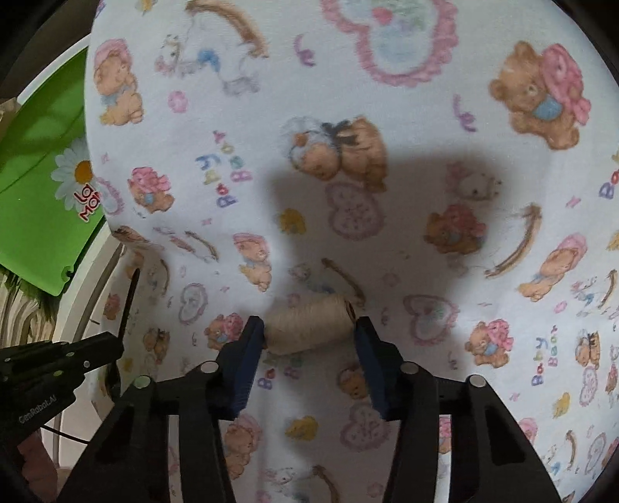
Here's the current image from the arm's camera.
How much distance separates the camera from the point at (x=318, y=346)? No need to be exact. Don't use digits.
Five inches
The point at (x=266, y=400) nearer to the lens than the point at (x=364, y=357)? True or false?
False
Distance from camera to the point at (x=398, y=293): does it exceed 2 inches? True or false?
True
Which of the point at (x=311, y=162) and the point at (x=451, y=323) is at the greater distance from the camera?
The point at (x=451, y=323)
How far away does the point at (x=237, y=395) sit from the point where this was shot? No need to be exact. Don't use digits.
Three inches
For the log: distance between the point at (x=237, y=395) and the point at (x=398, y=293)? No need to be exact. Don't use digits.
Four inches
